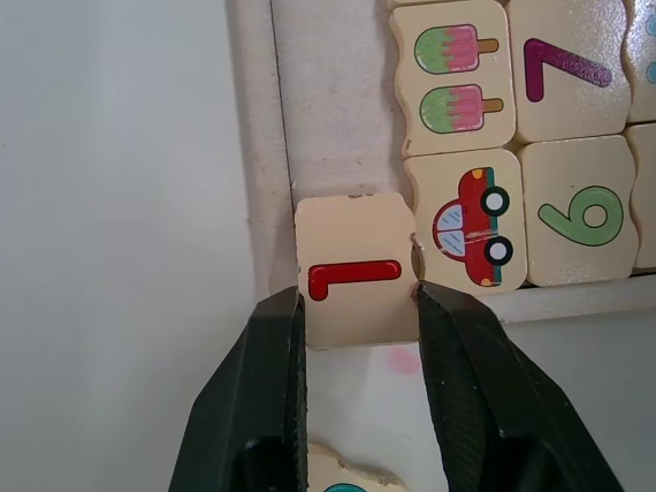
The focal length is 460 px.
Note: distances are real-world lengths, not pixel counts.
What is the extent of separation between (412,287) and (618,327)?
65 millimetres

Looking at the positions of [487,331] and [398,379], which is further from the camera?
[398,379]

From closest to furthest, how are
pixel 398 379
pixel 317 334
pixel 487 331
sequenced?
pixel 487 331 < pixel 317 334 < pixel 398 379

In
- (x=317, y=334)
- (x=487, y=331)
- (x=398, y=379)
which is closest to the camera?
(x=487, y=331)

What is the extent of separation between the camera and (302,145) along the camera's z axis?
110 mm

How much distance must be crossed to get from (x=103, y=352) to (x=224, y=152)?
0.196 feet

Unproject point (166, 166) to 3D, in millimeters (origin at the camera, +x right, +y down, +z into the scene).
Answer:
(-40, -20, 111)

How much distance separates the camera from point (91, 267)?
0.112 metres

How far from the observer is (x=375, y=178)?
11.1 centimetres

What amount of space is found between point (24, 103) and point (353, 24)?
0.273 ft

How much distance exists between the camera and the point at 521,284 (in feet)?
0.373

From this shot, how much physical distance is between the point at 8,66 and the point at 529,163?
0.426ft

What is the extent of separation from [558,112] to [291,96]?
65 millimetres

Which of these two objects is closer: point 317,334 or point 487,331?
point 487,331

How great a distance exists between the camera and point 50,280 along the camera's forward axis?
11.2 cm

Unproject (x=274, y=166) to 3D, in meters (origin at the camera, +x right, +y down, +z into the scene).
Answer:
(-0.013, -0.019, 0.111)

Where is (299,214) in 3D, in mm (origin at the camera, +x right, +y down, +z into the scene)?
(-6, -7, 102)

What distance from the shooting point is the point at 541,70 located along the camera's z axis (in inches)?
4.31

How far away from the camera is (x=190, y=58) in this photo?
0.361 ft

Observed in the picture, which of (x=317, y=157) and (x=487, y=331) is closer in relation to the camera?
(x=487, y=331)

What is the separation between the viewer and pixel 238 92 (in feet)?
0.362

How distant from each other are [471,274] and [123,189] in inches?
3.50

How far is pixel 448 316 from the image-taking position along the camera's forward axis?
0.265 feet
